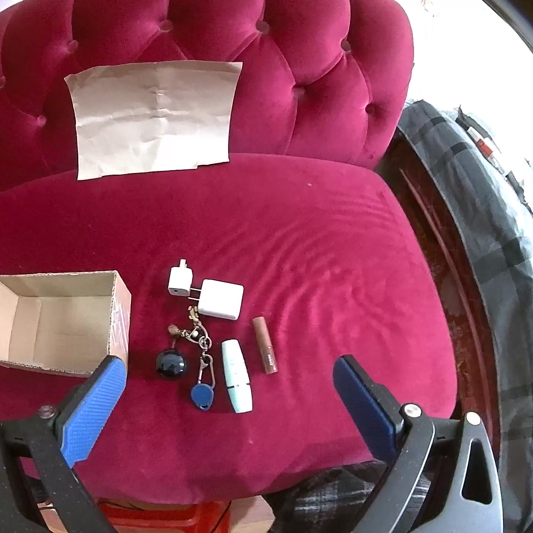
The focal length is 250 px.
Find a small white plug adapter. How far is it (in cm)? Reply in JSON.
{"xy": [179, 281], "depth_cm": 31.3}
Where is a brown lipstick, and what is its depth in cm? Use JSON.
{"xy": [265, 345], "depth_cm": 30.0}
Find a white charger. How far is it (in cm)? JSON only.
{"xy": [220, 299], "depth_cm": 30.6}
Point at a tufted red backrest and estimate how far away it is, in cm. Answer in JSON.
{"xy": [297, 82], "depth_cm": 36.9}
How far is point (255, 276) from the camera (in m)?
0.35
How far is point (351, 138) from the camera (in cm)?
46.2
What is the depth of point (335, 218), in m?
0.41
